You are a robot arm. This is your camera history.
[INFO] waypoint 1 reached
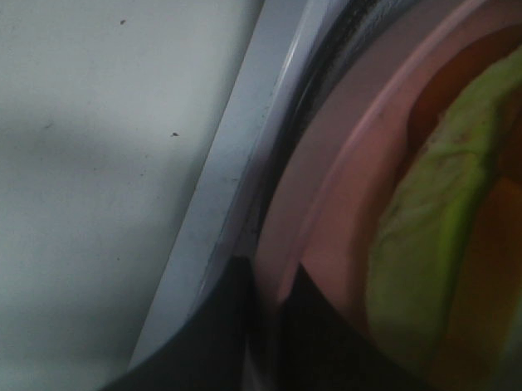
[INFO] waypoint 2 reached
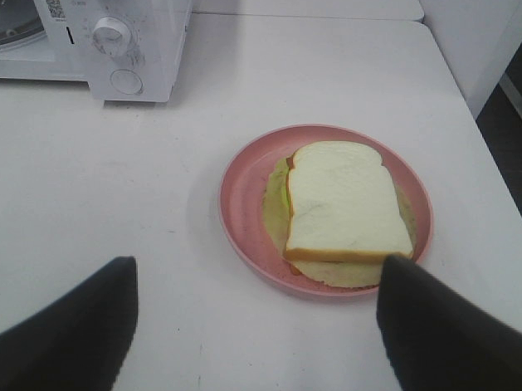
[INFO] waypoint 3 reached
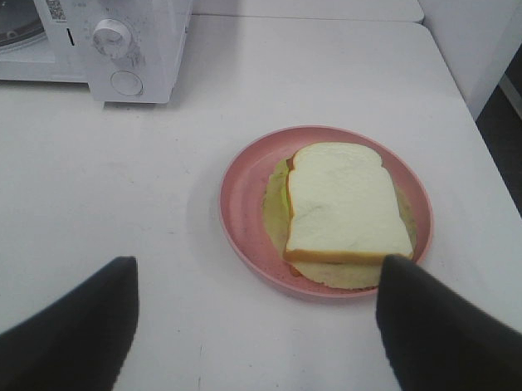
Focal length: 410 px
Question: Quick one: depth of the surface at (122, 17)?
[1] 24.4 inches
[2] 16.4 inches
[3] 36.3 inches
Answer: [2]

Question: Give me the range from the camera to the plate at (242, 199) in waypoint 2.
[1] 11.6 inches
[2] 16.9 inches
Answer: [2]

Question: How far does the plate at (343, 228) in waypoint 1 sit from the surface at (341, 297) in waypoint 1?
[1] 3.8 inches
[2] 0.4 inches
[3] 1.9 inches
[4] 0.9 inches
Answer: [4]

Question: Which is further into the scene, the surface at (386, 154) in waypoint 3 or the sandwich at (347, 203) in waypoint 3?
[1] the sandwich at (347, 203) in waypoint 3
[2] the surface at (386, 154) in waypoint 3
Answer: [2]

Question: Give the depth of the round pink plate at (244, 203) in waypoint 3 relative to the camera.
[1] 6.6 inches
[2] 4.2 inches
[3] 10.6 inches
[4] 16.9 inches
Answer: [4]

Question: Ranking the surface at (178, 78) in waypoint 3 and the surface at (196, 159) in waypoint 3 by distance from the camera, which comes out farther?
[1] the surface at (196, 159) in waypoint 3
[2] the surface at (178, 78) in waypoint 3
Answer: [2]

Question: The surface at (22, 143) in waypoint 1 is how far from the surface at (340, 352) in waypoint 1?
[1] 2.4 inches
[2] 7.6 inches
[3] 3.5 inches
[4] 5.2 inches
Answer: [4]

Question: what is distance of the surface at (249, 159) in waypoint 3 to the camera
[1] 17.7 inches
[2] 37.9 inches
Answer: [1]

